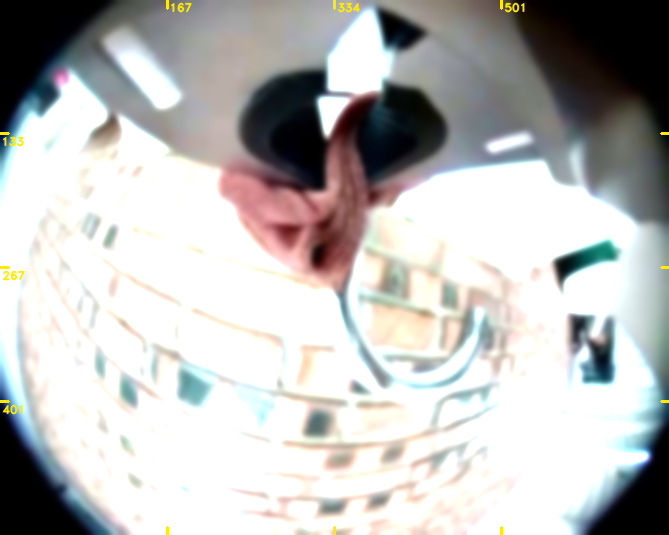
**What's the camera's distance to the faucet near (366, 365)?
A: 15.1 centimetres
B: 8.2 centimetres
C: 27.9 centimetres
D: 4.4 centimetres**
B: 8.2 centimetres

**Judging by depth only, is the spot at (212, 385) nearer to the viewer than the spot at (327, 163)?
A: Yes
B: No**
B: No

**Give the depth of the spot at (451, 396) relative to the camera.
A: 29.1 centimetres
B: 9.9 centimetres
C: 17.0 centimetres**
C: 17.0 centimetres

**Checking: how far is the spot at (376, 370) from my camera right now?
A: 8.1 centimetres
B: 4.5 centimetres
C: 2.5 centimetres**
A: 8.1 centimetres

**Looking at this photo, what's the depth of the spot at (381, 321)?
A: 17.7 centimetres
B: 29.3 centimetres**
A: 17.7 centimetres

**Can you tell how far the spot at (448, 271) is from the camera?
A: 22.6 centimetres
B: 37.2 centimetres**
A: 22.6 centimetres

